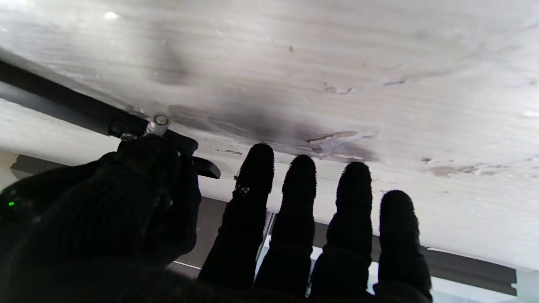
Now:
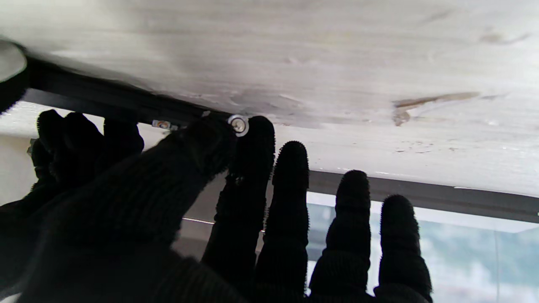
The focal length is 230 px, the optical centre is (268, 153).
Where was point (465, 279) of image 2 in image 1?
out of view
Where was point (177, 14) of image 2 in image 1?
[138, 54]
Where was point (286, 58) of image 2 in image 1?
[214, 91]
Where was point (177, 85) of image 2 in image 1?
[146, 107]
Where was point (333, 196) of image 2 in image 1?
hidden
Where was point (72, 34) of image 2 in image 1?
[71, 59]
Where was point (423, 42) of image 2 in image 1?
[293, 88]
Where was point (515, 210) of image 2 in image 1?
[488, 278]
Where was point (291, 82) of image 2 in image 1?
[226, 111]
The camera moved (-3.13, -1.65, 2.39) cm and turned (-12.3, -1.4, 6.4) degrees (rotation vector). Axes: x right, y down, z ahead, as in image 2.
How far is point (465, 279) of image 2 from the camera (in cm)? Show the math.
Same point in image 1: out of view, so can't triangulate
Depth ≈ 49.1 cm
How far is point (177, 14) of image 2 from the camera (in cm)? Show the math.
Same point in image 1: (138, 54)
Lens distortion: small
Corrected for the turn = (138, 54) rotated by (12.3, 1.4, -6.4) degrees = (116, 8)
Parallax in x = 116 - 177 = -61 px
Pixels from centre = 116 - 268 = -152 px
Depth = (focal length × move right - pixels from centre × move ahead) / parallax = (230 × (-3.13) - (-152) × 2.39) / (-61) = (-719.9 - (-363.28)) / (-61) = -356.62 / (-61) = 5.8 cm
